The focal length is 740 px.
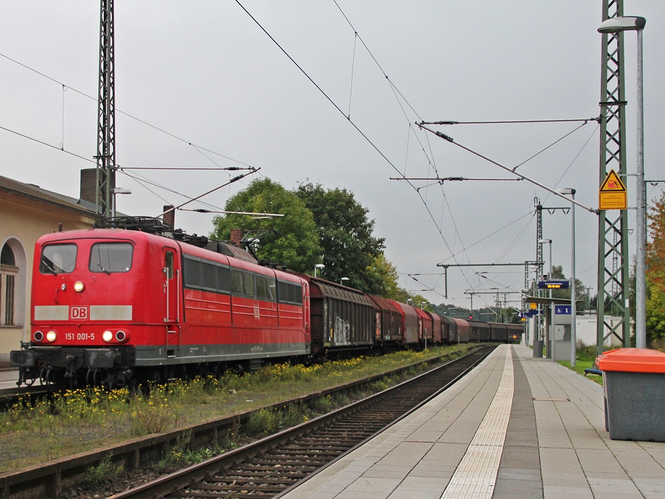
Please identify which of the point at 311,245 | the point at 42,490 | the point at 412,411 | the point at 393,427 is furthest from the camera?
the point at 311,245

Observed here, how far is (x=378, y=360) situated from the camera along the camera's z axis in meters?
32.2

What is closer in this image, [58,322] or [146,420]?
[146,420]

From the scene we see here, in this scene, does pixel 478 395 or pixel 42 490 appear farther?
pixel 478 395

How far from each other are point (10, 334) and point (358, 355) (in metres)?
14.8

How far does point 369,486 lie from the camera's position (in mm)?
6974

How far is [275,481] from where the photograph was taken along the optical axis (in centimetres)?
782

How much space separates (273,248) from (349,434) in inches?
1630

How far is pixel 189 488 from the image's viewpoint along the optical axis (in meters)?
7.47

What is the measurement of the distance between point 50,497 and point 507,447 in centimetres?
544

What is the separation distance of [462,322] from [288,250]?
28.1 m

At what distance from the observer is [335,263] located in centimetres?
6284

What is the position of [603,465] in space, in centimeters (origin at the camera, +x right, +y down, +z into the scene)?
(297, 236, 816)

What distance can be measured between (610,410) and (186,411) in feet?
20.2

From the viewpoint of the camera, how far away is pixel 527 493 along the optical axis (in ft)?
22.0

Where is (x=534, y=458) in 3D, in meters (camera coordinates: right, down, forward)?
(2.31, 2.39, 8.53)

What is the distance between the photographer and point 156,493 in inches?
276

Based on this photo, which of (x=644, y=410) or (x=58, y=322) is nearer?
(x=644, y=410)

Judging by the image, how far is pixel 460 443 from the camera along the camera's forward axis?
31.7ft

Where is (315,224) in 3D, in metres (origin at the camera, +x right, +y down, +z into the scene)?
(-1.30, -1.83, 55.25)

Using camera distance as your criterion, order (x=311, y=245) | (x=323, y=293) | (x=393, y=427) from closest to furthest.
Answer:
1. (x=393, y=427)
2. (x=323, y=293)
3. (x=311, y=245)

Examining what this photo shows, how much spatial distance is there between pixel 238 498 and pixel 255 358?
11.6 metres

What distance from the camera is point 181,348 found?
1369 cm
